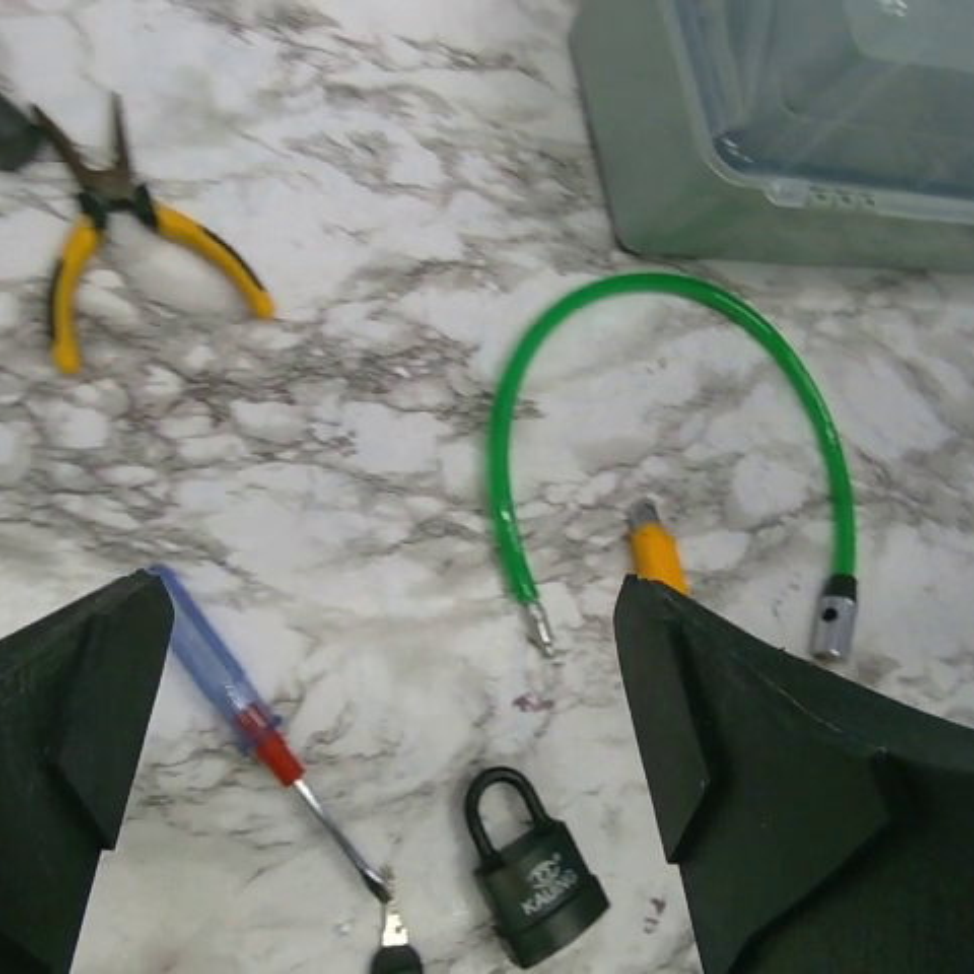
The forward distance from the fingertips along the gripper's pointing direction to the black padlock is 21 millimetres.
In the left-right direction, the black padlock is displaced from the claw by 61 millimetres to the right.
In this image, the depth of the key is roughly 382 millimetres.
